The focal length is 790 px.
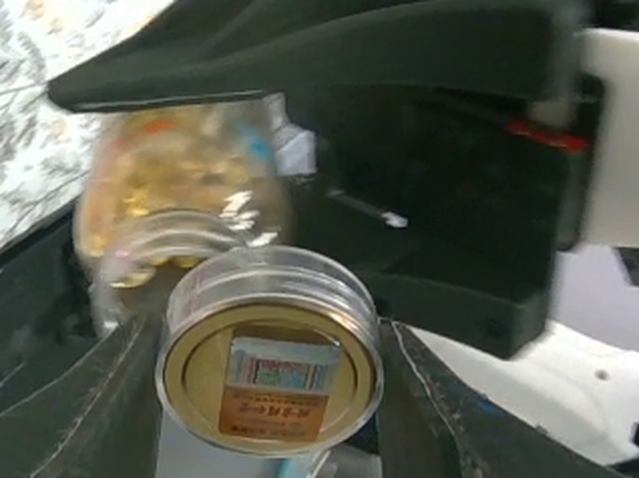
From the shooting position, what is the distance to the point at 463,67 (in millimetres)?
179

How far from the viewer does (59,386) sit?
0.338ft

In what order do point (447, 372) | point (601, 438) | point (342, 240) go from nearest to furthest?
point (447, 372) < point (342, 240) < point (601, 438)

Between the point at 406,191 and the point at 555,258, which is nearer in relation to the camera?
the point at 555,258

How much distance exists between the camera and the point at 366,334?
13.2 centimetres

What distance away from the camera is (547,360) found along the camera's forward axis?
1.550 ft

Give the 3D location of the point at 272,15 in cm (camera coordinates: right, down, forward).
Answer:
(-1.2, -5.7, 20.1)

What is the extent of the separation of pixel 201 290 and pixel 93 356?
22 millimetres

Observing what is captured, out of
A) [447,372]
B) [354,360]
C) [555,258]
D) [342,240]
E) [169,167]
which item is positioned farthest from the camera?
[342,240]

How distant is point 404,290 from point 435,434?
0.127m

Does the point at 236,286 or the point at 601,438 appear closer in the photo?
the point at 236,286

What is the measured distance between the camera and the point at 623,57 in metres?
0.185

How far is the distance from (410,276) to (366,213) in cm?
3.5

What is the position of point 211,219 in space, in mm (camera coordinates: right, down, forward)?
(-23, -4, 166)

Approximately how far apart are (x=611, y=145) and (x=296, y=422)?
0.358ft

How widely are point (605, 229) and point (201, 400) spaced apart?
12.3 cm

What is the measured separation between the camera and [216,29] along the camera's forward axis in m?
0.204

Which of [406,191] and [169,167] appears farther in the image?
[406,191]

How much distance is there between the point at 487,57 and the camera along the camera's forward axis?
17.6 cm

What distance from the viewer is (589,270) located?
28.60 inches

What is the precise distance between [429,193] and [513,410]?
0.284 meters

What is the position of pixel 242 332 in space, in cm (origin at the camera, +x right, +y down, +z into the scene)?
(-1.3, 1.5, 12.9)

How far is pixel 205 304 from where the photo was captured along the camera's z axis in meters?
0.129
